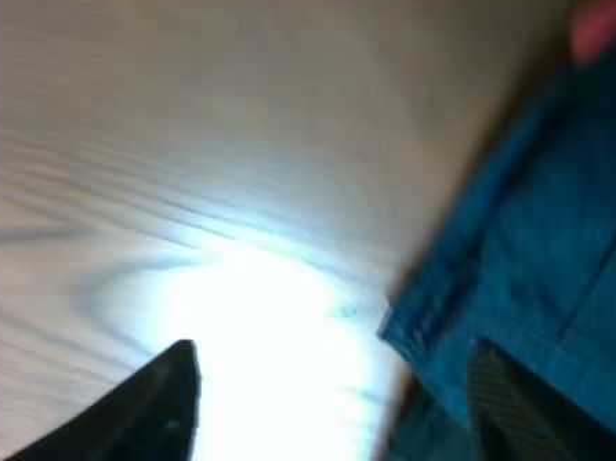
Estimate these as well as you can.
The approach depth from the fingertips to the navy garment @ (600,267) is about 0.11 meters.
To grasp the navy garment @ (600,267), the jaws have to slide right.
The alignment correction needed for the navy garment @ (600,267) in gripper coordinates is 0.13 meters to the right and 0.04 meters down.
